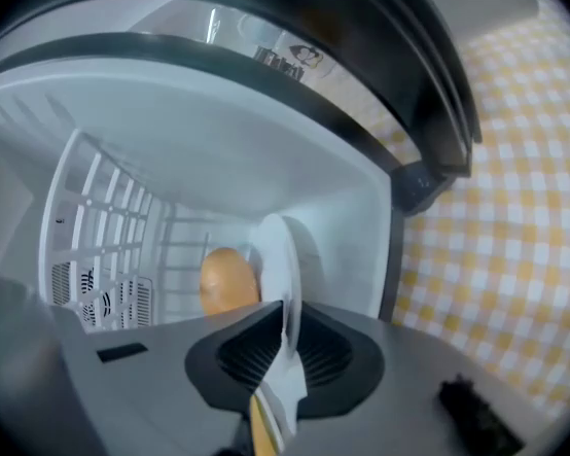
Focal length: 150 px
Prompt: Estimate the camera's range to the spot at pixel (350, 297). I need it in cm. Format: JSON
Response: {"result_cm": 9}

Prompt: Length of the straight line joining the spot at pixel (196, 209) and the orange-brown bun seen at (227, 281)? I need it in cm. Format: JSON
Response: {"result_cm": 14}

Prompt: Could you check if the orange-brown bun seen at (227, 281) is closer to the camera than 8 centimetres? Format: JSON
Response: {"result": false}

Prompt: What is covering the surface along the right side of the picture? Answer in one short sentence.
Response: It is a yellow and white checked cloth.

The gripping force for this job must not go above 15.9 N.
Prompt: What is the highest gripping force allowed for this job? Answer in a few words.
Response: 15.9 N

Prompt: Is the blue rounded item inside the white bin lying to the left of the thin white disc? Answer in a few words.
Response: Yes, but it's orange-brown, not blue.

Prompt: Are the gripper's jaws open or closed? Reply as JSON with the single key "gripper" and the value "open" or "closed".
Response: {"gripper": "closed"}

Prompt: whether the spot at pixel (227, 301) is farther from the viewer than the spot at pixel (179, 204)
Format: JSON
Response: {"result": false}

